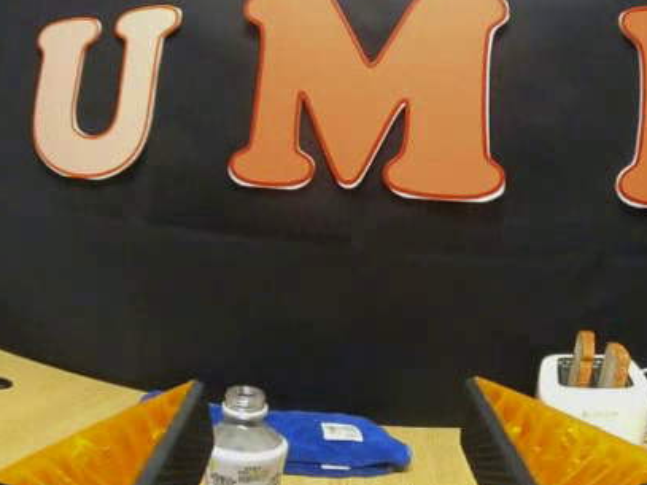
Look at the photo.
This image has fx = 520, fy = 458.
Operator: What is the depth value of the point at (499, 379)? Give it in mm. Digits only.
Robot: 588
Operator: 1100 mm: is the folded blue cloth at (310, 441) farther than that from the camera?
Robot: No
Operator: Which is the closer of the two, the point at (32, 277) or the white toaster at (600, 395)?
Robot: white toaster at (600, 395)
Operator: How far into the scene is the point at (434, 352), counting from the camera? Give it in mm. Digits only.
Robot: 600
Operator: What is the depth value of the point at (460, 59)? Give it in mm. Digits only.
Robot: 548
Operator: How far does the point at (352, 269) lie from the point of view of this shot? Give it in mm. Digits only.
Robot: 607
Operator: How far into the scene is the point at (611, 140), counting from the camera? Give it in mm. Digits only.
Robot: 510
